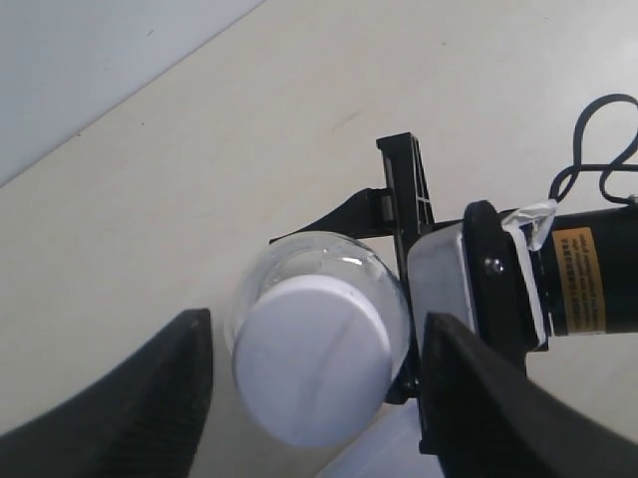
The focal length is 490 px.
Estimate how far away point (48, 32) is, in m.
0.321
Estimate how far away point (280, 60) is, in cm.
40.7
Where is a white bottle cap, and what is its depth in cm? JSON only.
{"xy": [302, 373], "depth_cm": 11.5}
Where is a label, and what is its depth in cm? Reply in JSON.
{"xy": [581, 281], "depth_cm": 20.0}
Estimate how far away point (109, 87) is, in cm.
38.2
